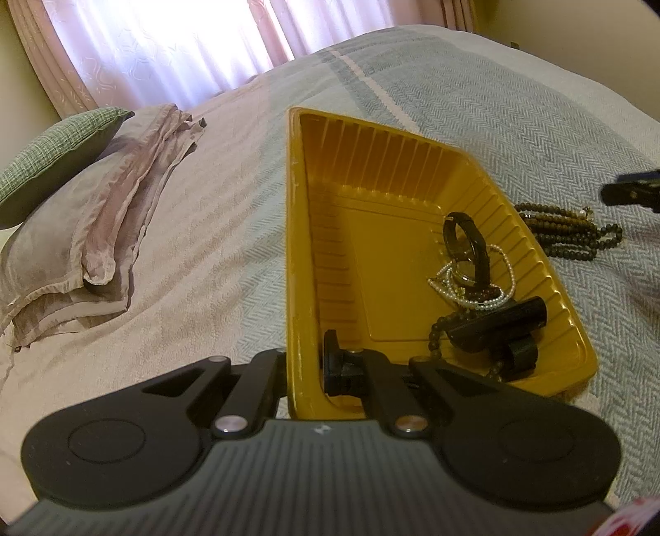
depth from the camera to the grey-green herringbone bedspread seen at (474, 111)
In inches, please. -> About 17.0 inches.
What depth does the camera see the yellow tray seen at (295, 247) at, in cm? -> About 14.2 centimetres.
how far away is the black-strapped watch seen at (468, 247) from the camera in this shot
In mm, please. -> About 246 millimetres.
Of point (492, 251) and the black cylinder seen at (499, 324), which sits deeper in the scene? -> Point (492, 251).
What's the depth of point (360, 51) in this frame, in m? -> About 0.866 metres.
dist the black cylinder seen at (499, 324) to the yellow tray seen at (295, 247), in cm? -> About 14.3 centimetres.
